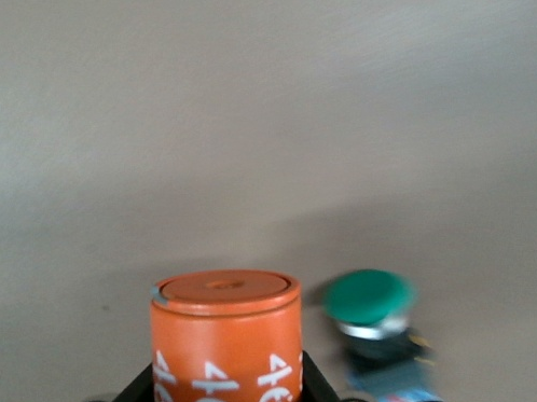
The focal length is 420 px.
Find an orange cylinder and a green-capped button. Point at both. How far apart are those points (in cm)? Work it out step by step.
Orange cylinder: pixel (228, 373), depth ≈ 10.4 cm
Green-capped button: pixel (361, 297), depth ≈ 19.1 cm
Offset in the image plane ≈ 5.4 cm
Depth offset = 19.1 − 10.4 = 8.7 cm
Distance = √(offset in the image plane² + depth offset²) = √(5.4² + 8.7²) = 10.2 cm
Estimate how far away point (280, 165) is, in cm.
19.8
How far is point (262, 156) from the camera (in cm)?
19.6
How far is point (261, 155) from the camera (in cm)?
19.6
